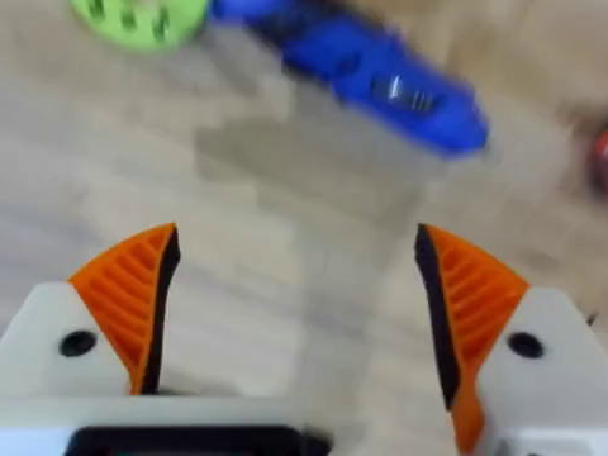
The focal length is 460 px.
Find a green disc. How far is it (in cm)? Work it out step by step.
Location: (148, 25)
Edges: (89, 25), (198, 25)
Size in pixels = 198 − 89 = 109 px
Real size ≈ 6.6 cm
Depth = focal length × real size / size in pixels = 460 × 6.6 / 109 = 27.9 cm
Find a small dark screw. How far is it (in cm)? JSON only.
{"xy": [79, 342], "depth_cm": 12.5}
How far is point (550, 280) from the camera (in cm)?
42.4
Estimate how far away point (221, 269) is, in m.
0.388
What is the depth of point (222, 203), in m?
0.362
